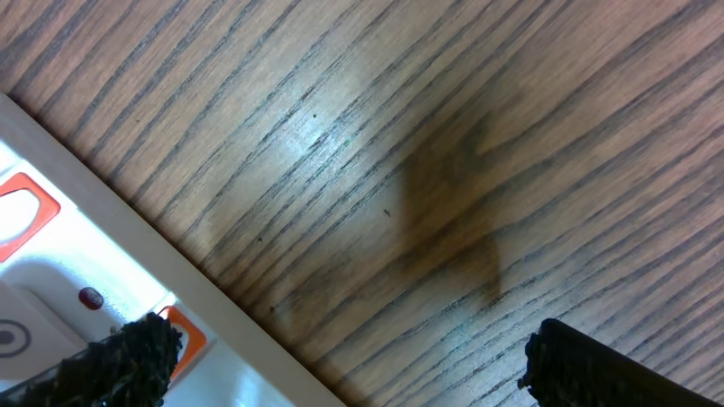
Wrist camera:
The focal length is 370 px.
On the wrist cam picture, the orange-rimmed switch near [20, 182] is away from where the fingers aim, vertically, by 3.6 cm up.
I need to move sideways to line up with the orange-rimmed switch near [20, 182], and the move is 9.0 cm left.
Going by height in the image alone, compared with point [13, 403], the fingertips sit higher.
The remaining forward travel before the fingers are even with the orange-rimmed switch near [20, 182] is 1.8 cm.
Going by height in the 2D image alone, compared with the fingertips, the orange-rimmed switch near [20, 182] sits higher.
